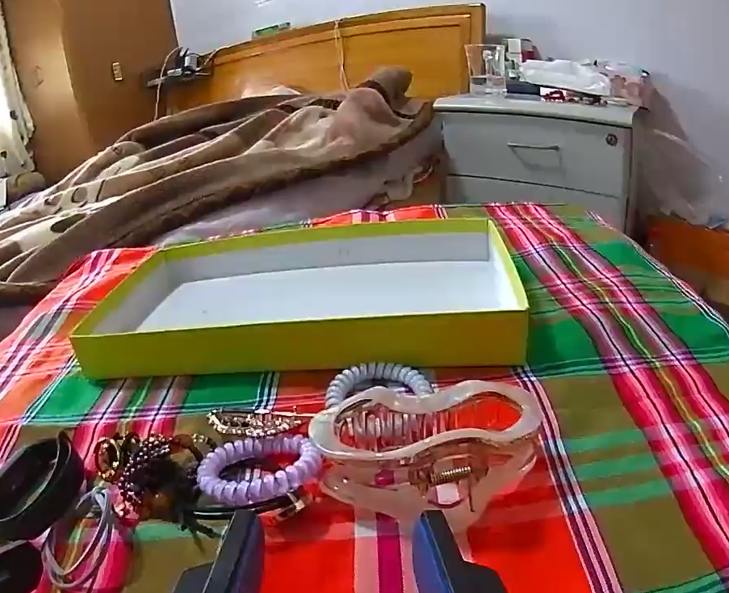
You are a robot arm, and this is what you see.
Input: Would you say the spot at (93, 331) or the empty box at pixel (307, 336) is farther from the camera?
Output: The spot at (93, 331), by depth.
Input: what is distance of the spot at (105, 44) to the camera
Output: Roughly 175.2 centimeters.
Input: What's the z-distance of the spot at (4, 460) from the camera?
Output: That's 21.9 centimeters.
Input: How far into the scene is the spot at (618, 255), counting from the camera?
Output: Approximately 37.3 centimeters.
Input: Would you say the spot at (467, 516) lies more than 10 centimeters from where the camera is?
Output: yes
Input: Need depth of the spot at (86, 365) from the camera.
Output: Maybe 28.6 centimeters.
